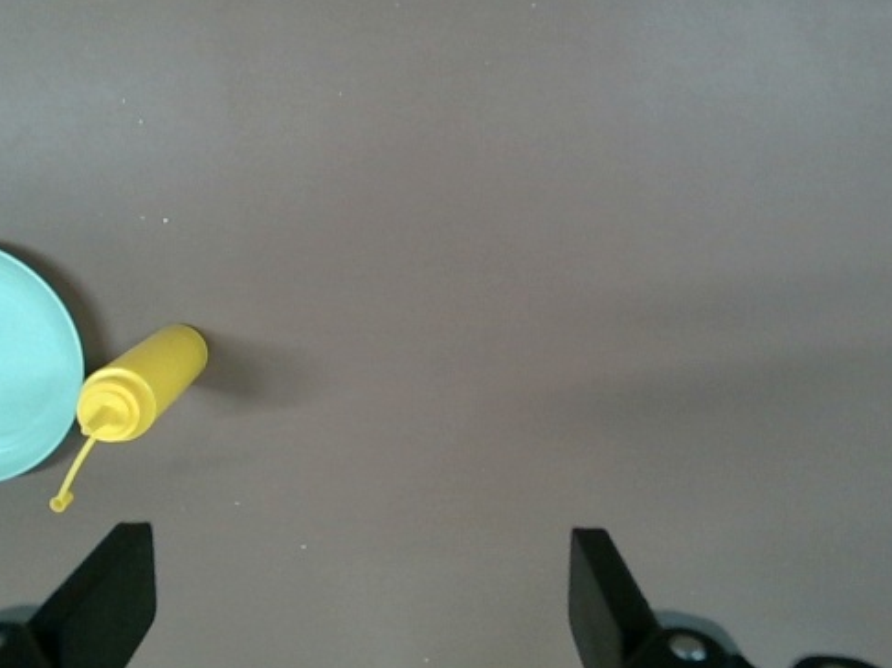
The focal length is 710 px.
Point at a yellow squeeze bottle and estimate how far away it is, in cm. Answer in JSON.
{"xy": [127, 393], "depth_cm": 42.5}
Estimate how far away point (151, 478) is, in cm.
58.8
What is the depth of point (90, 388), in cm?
42.5
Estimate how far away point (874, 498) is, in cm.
59.4
